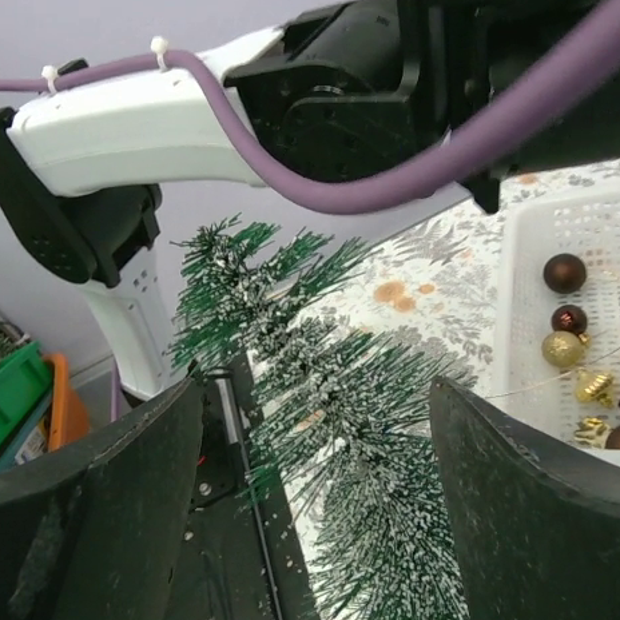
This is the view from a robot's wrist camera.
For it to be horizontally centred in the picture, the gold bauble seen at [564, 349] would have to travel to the left.
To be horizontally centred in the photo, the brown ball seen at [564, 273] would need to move left.
